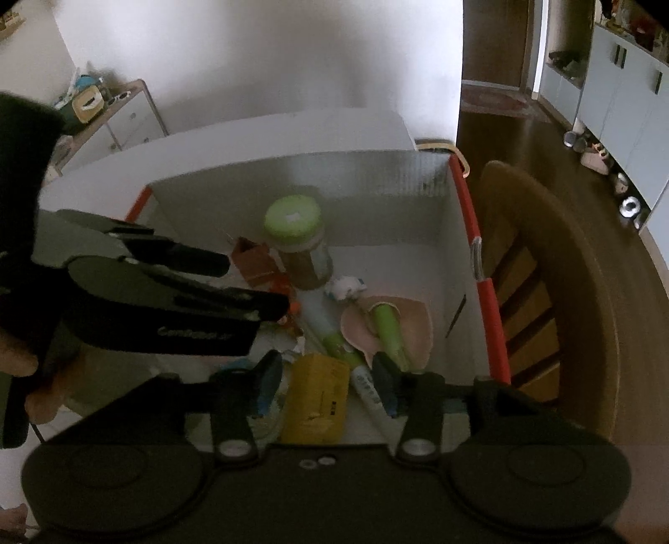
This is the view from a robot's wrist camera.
**Question:** Depth reading at pixel x=269, y=142?
**Answer:** 18.0 inches

**Question:** What is the true 3D distance from pixel x=376, y=413 to pixel x=269, y=142?
**Answer:** 16.9 inches

**Question:** Is pixel x=376, y=413 or is pixel x=245, y=80 the farther one from the camera?
**Answer:** Pixel x=245, y=80

**Question:** hey which is further back, pixel x=450, y=43 or pixel x=532, y=131
**Answer:** Pixel x=532, y=131

**Question:** Determine the distance from pixel x=245, y=80 to pixel x=294, y=106.
**Answer:** 9.3 inches

**Question:** depth from camera for pixel x=294, y=106
**Answer:** 44.2 inches

**Question:** I'm wondering how far pixel x=284, y=396 is from pixel x=450, y=43.
**Answer:** 48.8 inches

